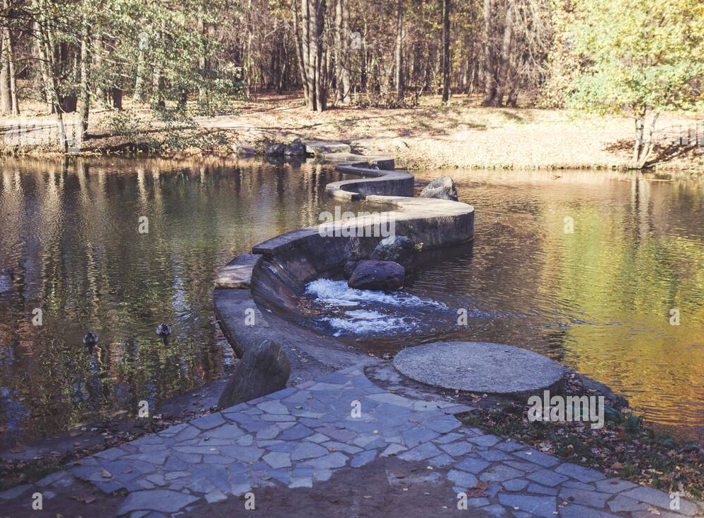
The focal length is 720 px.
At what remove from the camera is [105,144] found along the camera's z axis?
33.7 metres

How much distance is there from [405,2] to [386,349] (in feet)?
147

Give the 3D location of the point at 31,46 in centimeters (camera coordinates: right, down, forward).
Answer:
(-1017, -674, 2293)

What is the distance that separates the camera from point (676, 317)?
12.5 meters

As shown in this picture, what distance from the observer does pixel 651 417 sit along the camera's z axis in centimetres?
866

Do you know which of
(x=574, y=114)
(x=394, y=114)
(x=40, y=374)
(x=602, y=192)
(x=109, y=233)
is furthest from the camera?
(x=394, y=114)

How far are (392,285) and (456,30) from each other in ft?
145

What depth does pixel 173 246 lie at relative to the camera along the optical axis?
16122 millimetres

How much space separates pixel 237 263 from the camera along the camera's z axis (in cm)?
1346

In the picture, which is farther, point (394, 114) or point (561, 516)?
point (394, 114)

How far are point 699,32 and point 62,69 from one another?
74.5 feet

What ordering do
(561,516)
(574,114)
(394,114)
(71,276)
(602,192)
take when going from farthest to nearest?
1. (394,114)
2. (574,114)
3. (602,192)
4. (71,276)
5. (561,516)

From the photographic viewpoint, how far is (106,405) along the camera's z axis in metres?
8.24

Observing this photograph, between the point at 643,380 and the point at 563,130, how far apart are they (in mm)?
27816

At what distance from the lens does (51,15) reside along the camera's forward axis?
34.3ft

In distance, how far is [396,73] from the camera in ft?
156

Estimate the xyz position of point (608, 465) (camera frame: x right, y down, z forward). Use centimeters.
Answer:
(212, 171, 594)

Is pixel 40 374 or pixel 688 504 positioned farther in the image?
pixel 40 374

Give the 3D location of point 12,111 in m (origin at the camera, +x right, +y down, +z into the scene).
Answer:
(-17.30, -7.51, 36.84)

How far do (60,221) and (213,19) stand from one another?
419 inches

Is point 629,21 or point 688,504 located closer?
point 688,504

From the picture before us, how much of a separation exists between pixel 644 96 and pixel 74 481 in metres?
27.7

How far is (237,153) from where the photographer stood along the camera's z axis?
3476 cm
